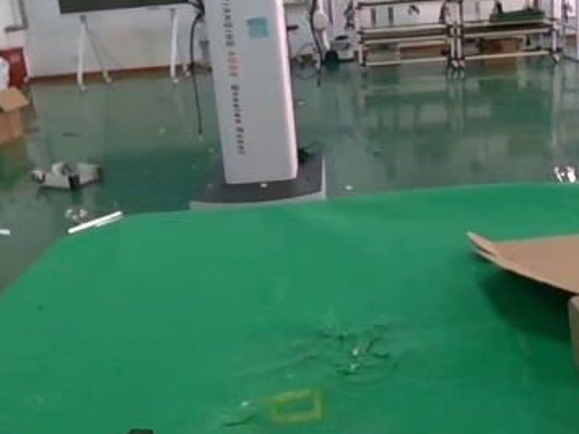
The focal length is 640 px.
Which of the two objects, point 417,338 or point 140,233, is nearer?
point 417,338

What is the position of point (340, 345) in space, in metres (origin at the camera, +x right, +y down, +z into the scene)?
(0.044, 0.108, 0.549)

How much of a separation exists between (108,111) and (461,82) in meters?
3.01

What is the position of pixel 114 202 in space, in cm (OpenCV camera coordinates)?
(-96.2, -8.7, 360.4)

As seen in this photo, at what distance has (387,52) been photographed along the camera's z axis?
233.20 inches

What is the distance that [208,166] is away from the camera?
4035mm

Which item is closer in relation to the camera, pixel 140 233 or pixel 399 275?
pixel 399 275

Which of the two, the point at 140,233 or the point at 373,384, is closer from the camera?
the point at 373,384

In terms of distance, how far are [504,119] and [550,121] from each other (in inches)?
11.38

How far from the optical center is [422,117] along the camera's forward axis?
14.146ft

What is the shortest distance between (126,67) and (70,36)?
0.69 meters

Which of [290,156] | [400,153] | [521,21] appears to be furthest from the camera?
[521,21]

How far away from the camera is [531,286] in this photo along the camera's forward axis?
599 mm

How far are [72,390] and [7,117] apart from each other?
5102 millimetres

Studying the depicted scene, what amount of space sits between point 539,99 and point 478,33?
145.8cm

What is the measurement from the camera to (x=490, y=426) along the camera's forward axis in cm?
43.6

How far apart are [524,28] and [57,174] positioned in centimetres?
415.4

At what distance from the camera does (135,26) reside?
667.7 cm

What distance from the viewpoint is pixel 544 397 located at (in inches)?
17.91

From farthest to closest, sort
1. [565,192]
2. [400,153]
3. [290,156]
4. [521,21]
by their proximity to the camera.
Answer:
[521,21] → [400,153] → [290,156] → [565,192]

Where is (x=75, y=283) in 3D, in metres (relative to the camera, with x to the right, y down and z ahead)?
(-0.228, 0.070, 0.708)

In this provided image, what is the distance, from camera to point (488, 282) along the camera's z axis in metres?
0.62

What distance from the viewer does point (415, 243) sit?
716mm
